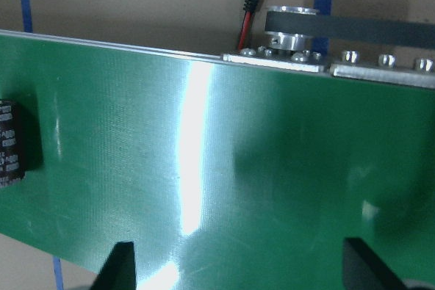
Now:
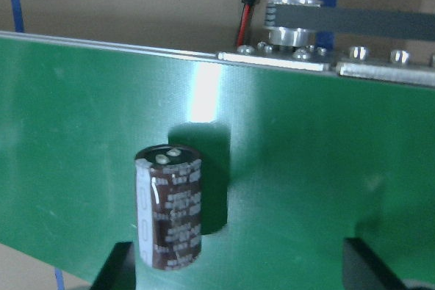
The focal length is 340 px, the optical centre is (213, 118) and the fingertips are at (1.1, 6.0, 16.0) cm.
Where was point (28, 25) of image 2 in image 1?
[36, 27]
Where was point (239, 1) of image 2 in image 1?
[240, 8]
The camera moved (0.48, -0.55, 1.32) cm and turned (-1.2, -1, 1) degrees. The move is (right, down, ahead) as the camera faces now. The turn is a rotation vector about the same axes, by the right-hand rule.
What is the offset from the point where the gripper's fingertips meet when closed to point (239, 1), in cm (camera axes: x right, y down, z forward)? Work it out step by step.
Same point in image 1: (240, 8)
Lens distortion: small
Corrected for the turn = (240, 8) rotated by (1.2, 1, -1) degrees = (244, -1)
Disparity in x = 244 − 239 = 5 px, too small to triangulate
Estimated depth ≈ 20.7 cm
Right of the camera = (x − centre x) × depth / focal length = (239 − 213) × 20.7 / 340 = 1.6 cm
Down from the camera = (y − centre y) × depth / focal length = (1 − 118) × 20.7 / 340 = -7.1 cm
From the fingertips = (right, down, depth) − fingertips = (1.6, -7.1, 20.7) − (1.1, 6.0, 16.0) = (0.5, -13.1, 4.7) cm
Between the fingers? no
